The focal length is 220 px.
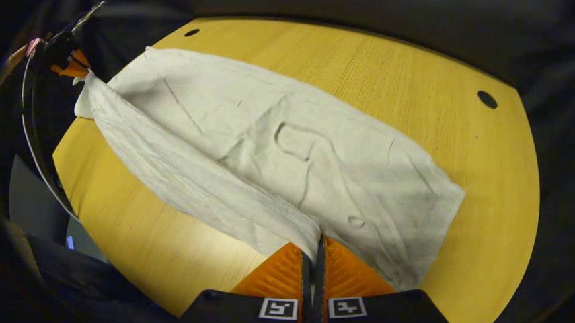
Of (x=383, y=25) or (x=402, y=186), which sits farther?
(x=383, y=25)

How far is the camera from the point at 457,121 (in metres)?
0.298

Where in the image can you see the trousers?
[298,151]

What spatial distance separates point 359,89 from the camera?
35.4 cm

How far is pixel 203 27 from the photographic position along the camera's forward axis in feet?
1.838

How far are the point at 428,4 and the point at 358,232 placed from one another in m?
0.521

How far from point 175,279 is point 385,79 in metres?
0.522

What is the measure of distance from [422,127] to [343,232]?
233 millimetres

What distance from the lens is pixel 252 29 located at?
0.502 meters

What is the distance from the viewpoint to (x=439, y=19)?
28.2cm

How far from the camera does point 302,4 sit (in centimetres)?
42.2

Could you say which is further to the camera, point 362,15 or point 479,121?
point 362,15

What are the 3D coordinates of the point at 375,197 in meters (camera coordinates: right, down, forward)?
(0.105, 0.050, 0.241)

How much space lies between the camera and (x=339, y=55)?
1.339ft

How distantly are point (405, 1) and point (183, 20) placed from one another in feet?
2.661

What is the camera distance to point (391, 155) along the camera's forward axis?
262mm

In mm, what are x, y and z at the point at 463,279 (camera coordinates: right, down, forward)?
(225, 189, 170)

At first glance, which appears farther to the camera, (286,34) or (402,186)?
(286,34)
